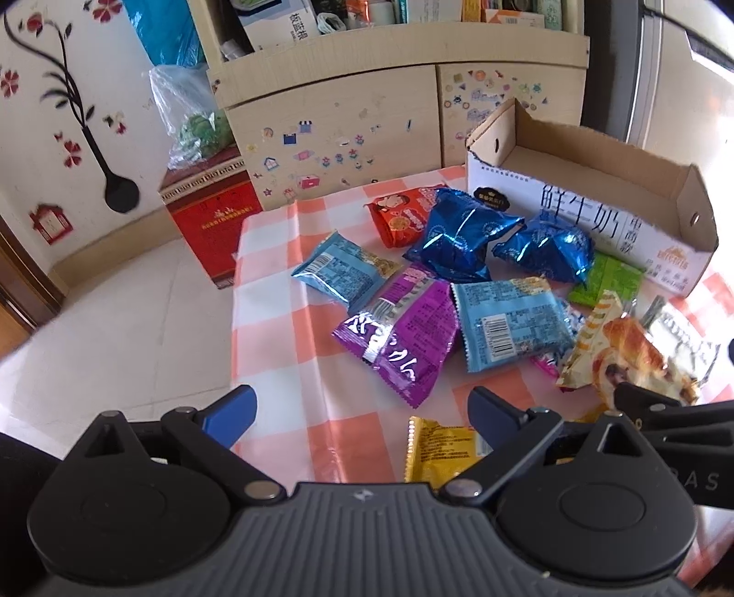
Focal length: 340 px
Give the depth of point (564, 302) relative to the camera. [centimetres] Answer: 24.0 cm.
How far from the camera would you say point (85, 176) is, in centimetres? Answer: I'd estimate 72.0 cm.
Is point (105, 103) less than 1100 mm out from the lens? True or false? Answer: true
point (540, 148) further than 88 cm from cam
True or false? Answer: false
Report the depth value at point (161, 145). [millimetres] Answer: It's roughly 744 mm from the lens.
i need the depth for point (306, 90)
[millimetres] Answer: The camera is 344 mm from point (306, 90).
